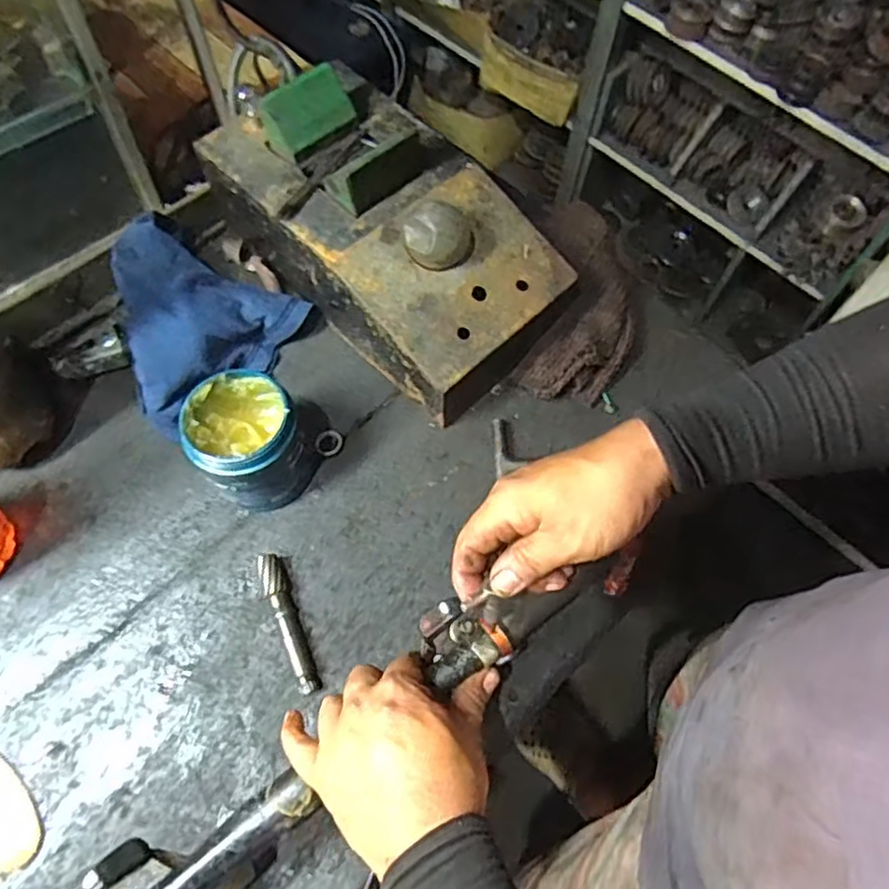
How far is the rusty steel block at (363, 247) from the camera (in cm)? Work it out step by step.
Endpoints: (237, 118), (508, 373)
True size: about 35.8 cm
Size in pixels = sqrt((508 - 237)^2 + (373 - 118)^2) = 372 px
Focal length: about 660 px
Distance = focal length * true size / size in pixels = 660 * 35.8 / 372 = 63.5 cm
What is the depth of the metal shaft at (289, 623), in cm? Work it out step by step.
Endpoints: (266, 553), (313, 693)
True size: about 12.3 cm
Size in pixels = sqrt((313 - 266)^2 + (693 - 553)^2) = 148 px
Distance = focal length * true size / size in pixels = 660 * 12.3 / 148 = 54.9 cm
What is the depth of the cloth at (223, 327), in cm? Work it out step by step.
Endpoints: (110, 256), (278, 357)
True size: about 18.9 cm
Size in pixels = sqrt((278 - 110)^2 + (357 - 256)^2) = 196 px
Distance = focal length * true size / size in pixels = 660 * 18.9 / 196 = 63.6 cm
